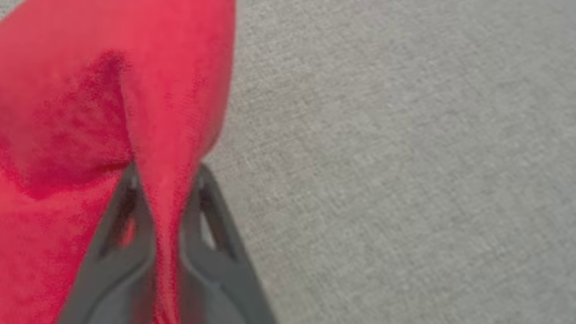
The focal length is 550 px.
What's the z-distance of pixel x=552, y=111 from the camera (centimeters)? Answer: 23.8
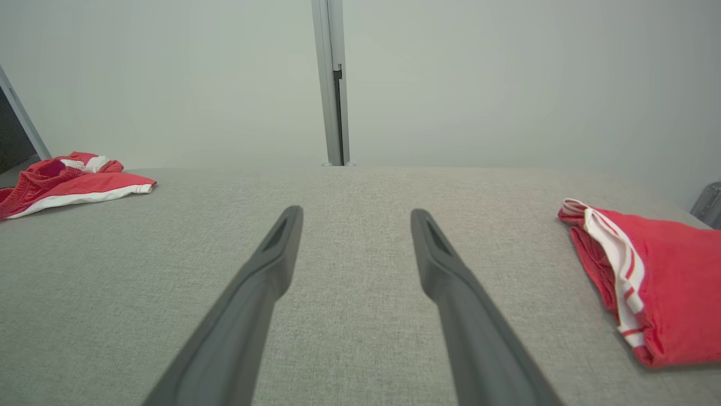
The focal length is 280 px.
What's the z-distance of pixel x=326, y=360 from the camera (centimeters)? Answer: 19.5
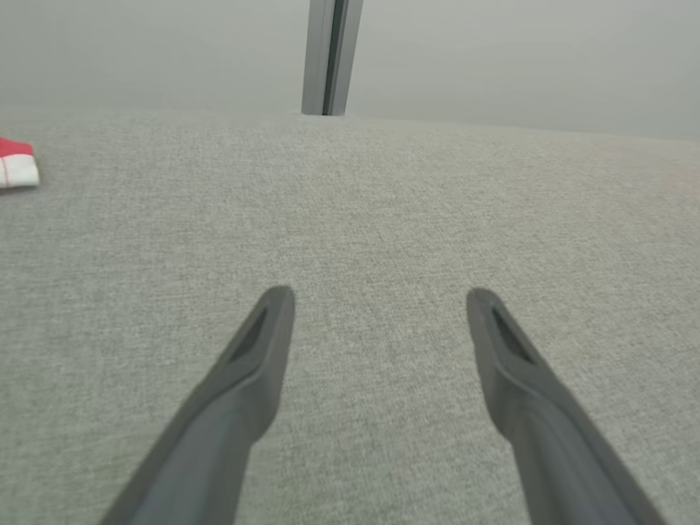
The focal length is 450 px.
What's the z-distance of pixel x=361, y=483 from the camera (centimeters)? Answer: 12.8
